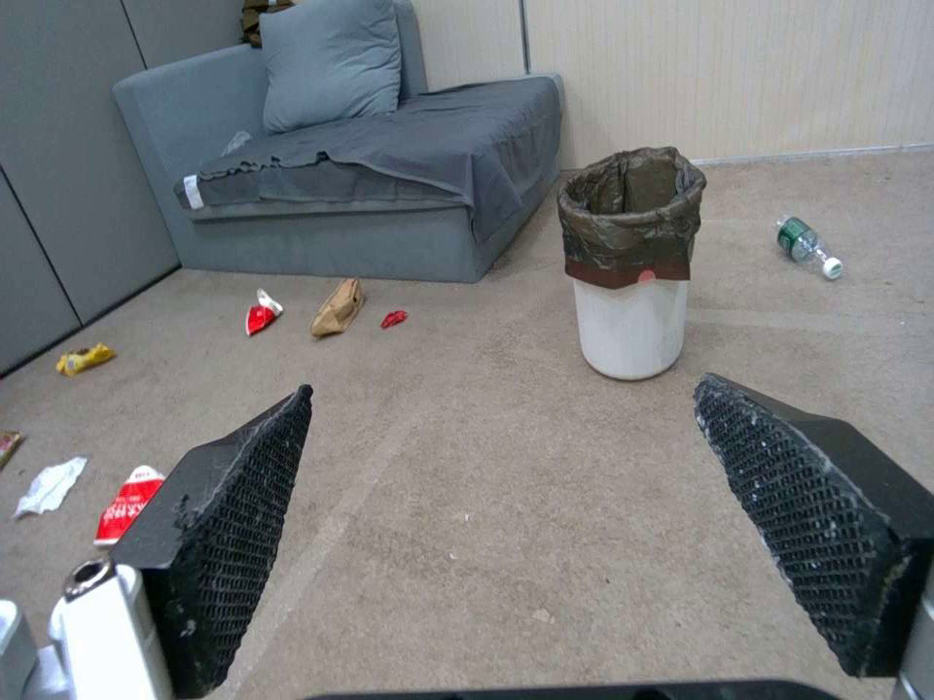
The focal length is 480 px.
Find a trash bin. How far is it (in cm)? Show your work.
Location: (643, 299)
Endpoints: (565, 251), (689, 269)
Span in pixels = √((689 − 565)² + (269 − 251)²) = 125 px
Real span ≈ 19.2 cm
Depth = focal length × real span ÷ span in pixels = 480 × 19.2 ÷ 125 = 73.7 cm
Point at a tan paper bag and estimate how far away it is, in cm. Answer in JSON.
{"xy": [336, 314], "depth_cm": 117.6}
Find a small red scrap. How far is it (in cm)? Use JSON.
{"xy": [397, 317], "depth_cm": 115.9}
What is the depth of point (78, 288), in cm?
151.4
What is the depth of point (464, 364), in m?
0.97
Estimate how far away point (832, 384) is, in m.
0.73
